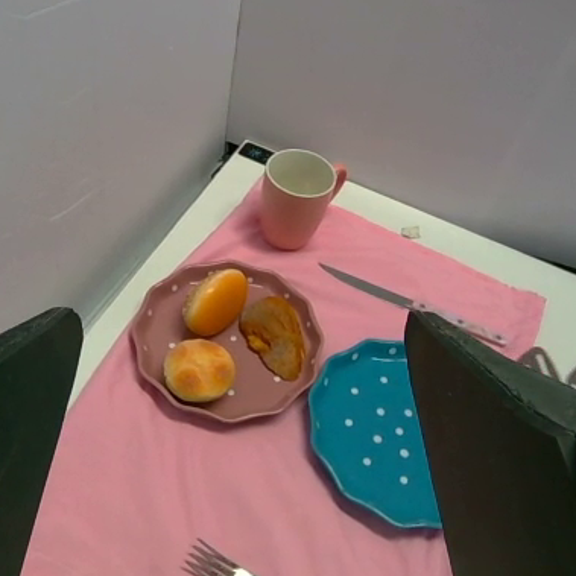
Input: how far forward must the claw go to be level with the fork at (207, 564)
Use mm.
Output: 29
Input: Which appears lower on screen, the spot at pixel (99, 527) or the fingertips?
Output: the spot at pixel (99, 527)
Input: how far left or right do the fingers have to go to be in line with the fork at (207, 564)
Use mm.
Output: left: 39
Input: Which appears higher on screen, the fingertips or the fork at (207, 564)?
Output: the fingertips
